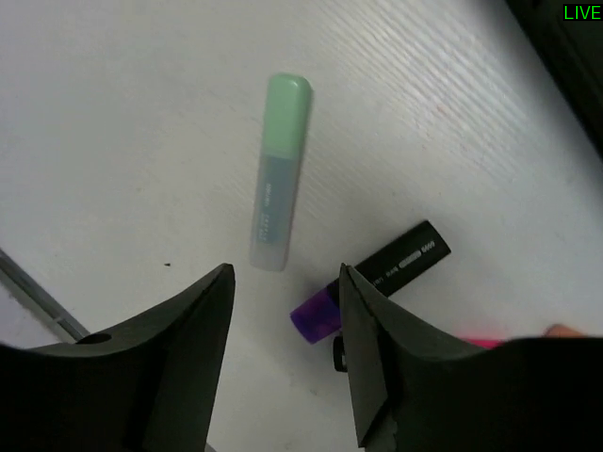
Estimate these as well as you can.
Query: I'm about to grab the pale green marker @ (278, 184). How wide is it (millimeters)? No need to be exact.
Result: Width-wise, the pale green marker @ (278, 184) comes in at 25 mm.
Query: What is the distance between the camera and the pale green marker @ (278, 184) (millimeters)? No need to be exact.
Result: The photo places the pale green marker @ (278, 184) at a depth of 220 mm.
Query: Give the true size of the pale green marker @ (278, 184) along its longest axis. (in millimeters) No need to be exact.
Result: The longest side of the pale green marker @ (278, 184) is approximately 119 mm.
